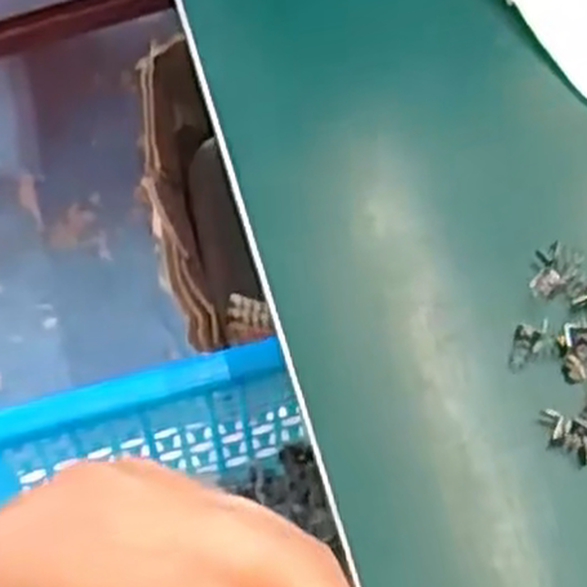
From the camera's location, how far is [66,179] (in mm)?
1166

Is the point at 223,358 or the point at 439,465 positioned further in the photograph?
the point at 223,358

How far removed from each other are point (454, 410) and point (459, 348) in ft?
0.068

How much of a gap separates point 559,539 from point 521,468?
0.071 feet

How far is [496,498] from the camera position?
0.279 m

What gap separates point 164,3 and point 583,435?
0.795m

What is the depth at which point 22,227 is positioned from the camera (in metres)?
1.142

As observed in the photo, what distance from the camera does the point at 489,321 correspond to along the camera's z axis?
0.300 meters

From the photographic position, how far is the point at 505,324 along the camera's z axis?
299 millimetres

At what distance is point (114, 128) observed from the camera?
3.815ft

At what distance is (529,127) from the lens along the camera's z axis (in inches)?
13.24

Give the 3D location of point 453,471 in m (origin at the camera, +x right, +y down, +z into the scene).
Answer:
(0.045, 0.050, 0.283)

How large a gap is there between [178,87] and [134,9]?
149 mm

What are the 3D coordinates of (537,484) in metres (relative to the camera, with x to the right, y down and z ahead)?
(0.069, 0.054, 0.281)

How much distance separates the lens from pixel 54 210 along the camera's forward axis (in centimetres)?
117.3

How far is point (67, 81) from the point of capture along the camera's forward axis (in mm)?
1235

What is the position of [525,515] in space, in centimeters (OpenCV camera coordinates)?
(6.5, 6.1, 27.8)

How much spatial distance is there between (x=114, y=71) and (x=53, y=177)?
0.515 ft

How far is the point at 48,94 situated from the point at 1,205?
0.539 feet
